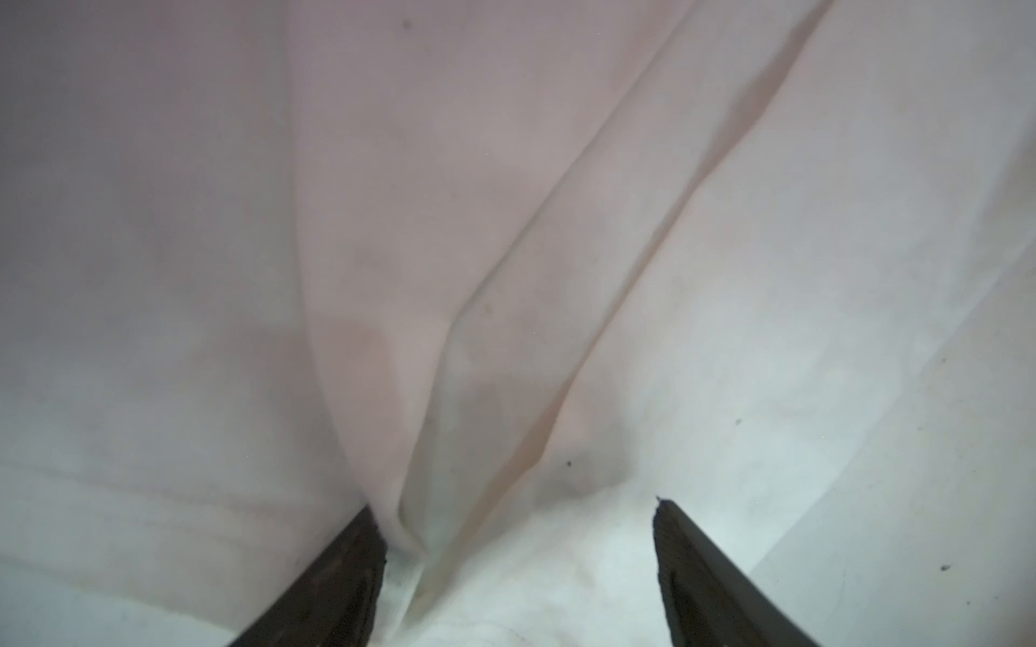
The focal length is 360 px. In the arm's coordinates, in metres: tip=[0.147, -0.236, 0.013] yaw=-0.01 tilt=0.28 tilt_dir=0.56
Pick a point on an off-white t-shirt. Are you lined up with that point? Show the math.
Off-white t-shirt: at (505, 281)
Going straight down, the gripper lands at: (509, 506)
Offset right in the image ≈ -0.001 m
Offset up in the image ≈ 0.059 m
Image right, in the arm's axes = (cos(yaw), sin(yaw)) = (cos(-0.01), sin(-0.01)) = (1.000, -0.010)
Image up, in the arm's axes = (-sin(yaw), cos(yaw)) = (0.010, 1.000)
Move = offset right * image right + offset up * image up = -0.001 * (1.000, -0.010) + 0.059 * (0.010, 1.000) = (0.000, 0.059) m
New position = tip + move = (0.147, -0.236) + (0.000, 0.059) = (0.147, -0.177) m
Length of the move = sqrt(0.000^2 + 0.059^2) = 0.059 m
Lined up (within 0.02 m)? 0.059 >= 0.02, so no
